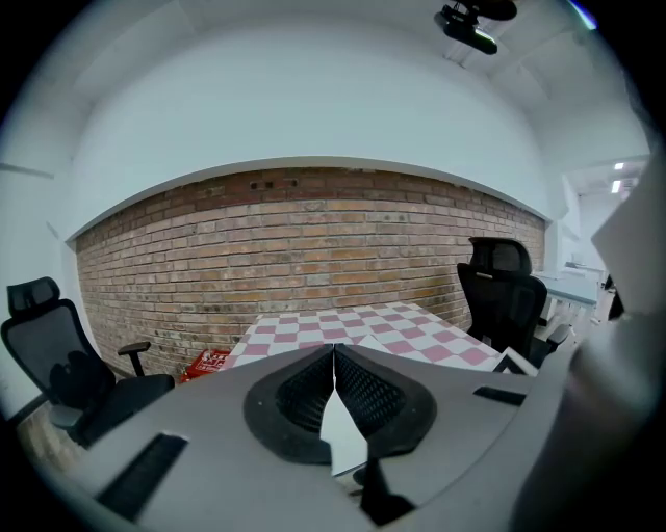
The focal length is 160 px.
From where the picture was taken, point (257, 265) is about 0.691 meters away.
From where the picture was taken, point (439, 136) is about 0.599 meters away.
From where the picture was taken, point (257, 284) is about 0.701 meters away.
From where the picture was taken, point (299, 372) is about 0.066 meters away.
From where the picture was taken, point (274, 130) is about 0.503 meters away.
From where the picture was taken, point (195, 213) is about 0.616 meters away.
